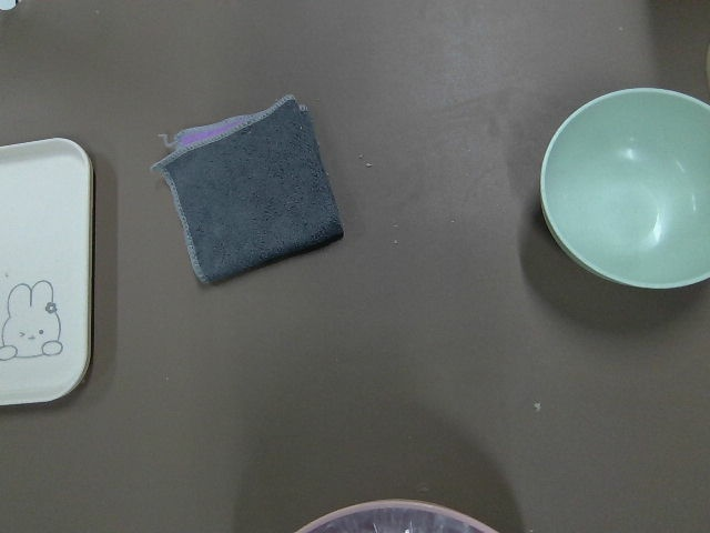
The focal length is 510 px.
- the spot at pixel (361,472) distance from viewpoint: 0.368 metres.
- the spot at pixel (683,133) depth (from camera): 0.346 metres.
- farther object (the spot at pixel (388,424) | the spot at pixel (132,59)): The spot at pixel (132,59).
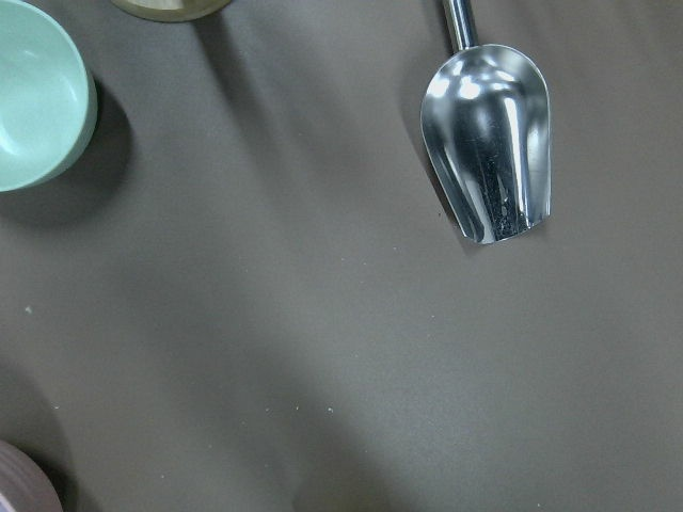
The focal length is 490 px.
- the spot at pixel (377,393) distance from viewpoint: 0.402 metres.
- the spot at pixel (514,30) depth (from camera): 0.396 metres.
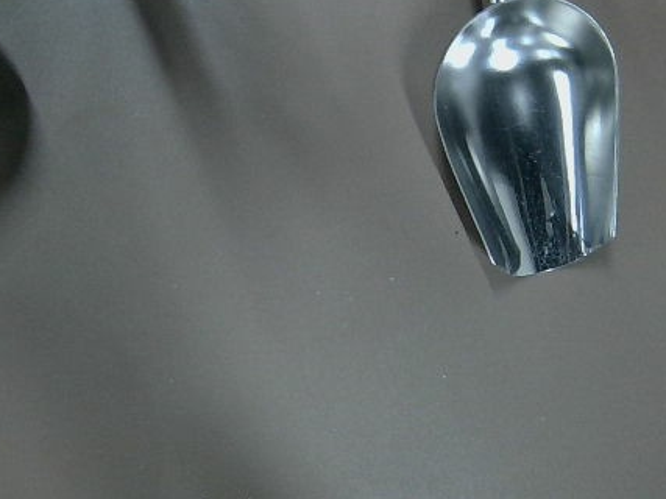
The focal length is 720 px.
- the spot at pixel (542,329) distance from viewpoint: 0.422 metres.
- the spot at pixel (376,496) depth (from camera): 0.413 metres.
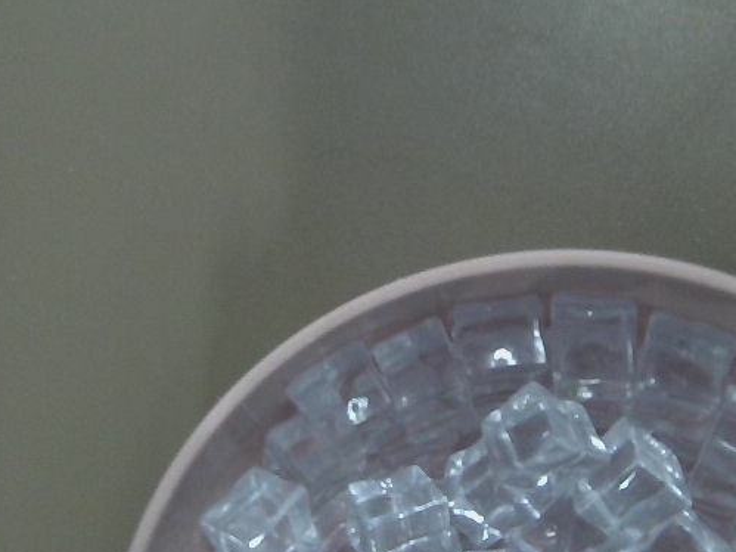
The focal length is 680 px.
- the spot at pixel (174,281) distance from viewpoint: 0.253 metres.
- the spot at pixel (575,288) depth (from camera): 0.154 metres.
